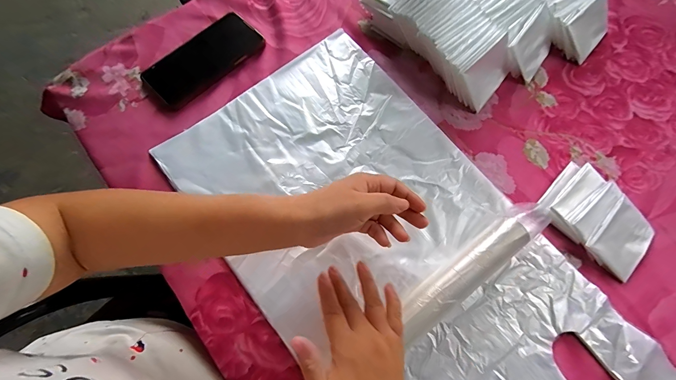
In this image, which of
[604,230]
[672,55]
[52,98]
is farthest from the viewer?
[672,55]

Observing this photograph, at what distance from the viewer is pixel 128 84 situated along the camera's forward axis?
424 mm

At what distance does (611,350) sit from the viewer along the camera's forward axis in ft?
1.137

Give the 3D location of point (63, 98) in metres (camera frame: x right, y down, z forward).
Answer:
(-0.368, -0.122, 0.420)

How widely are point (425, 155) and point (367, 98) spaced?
0.350ft

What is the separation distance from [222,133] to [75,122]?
0.629ft

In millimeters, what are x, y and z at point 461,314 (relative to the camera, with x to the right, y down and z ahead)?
(135, 137, 351)

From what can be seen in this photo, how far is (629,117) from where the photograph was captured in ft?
1.449

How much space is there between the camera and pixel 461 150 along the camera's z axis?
1.370 ft

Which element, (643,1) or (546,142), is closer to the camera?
(546,142)

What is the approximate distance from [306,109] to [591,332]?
1.367 feet

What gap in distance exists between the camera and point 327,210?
0.264m

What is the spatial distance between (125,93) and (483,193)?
1.577 ft

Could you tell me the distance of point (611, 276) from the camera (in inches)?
14.93

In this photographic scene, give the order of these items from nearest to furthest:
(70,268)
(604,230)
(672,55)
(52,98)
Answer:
(70,268), (604,230), (52,98), (672,55)

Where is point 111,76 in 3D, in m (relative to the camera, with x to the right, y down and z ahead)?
(-0.306, -0.154, 0.426)

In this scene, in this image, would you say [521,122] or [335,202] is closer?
[335,202]

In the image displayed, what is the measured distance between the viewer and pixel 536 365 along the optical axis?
338 mm

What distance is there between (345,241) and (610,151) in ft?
1.204

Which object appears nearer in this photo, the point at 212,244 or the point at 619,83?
the point at 212,244

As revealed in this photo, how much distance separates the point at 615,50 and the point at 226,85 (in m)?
0.549

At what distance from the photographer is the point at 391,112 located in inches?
16.67

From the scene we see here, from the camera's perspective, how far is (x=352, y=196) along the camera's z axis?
26.8cm
